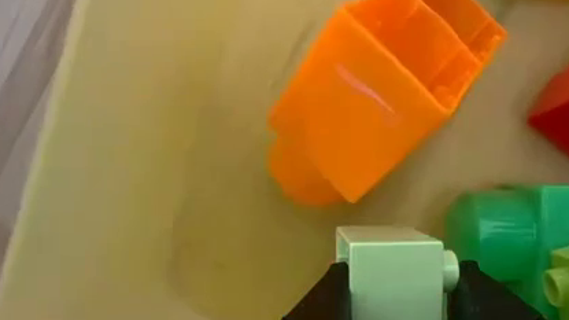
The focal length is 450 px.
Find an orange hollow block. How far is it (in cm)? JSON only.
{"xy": [407, 43], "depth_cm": 10.7}
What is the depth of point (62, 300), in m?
0.142
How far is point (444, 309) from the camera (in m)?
0.091
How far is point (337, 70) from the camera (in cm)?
9.5
